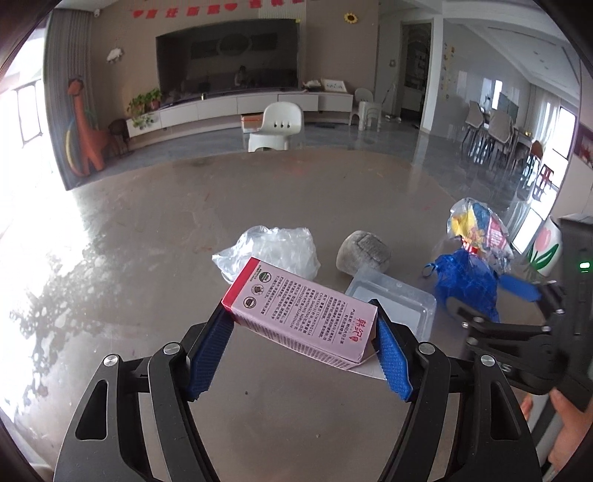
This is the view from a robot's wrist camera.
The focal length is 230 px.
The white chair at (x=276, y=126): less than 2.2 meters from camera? yes
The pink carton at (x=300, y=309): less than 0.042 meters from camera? no
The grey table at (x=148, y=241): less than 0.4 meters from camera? yes
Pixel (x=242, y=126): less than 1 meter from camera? no
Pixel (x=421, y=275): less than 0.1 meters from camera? no
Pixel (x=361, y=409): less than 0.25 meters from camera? yes
